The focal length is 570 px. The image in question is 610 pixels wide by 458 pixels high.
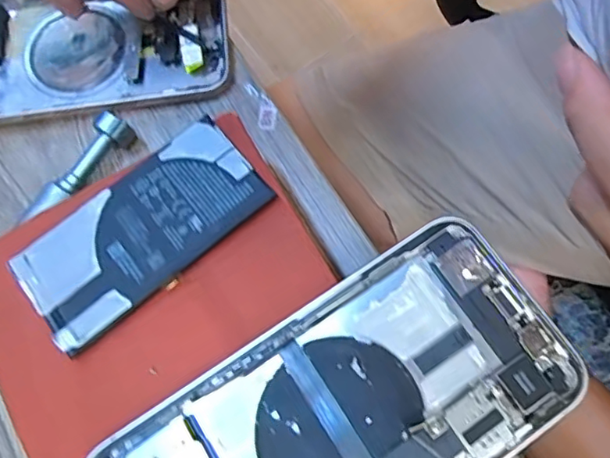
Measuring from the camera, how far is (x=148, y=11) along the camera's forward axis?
259 millimetres

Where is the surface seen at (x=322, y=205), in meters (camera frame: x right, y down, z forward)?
(0.008, -0.010, 0.248)

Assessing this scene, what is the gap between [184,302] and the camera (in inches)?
7.96

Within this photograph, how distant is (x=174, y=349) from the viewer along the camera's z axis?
19.7 cm

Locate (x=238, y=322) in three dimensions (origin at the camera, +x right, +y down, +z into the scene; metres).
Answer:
(-0.022, 0.031, 0.197)

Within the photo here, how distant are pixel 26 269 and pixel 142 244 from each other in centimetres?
4.1

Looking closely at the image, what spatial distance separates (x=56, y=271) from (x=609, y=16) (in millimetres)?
328

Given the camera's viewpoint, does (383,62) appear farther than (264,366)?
Yes

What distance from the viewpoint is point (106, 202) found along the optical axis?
0.21 meters

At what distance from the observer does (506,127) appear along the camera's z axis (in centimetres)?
43.8

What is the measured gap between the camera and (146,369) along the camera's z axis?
0.639ft

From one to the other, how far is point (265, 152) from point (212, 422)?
0.398ft

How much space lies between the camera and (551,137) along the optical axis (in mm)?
434

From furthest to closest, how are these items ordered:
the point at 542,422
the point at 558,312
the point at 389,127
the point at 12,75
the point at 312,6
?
the point at 312,6, the point at 558,312, the point at 389,127, the point at 12,75, the point at 542,422

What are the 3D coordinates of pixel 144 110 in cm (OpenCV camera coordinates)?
(-7.4, -5.5, 27.0)

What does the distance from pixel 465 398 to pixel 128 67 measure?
212 mm

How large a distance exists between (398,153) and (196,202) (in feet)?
0.86

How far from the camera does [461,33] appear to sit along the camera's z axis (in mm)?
471

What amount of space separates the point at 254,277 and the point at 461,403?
80 millimetres

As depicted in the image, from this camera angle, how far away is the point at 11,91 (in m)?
0.28

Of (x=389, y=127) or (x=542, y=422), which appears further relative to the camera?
(x=389, y=127)

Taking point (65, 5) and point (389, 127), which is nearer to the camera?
point (65, 5)

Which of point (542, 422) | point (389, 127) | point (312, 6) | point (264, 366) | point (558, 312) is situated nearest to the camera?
point (542, 422)
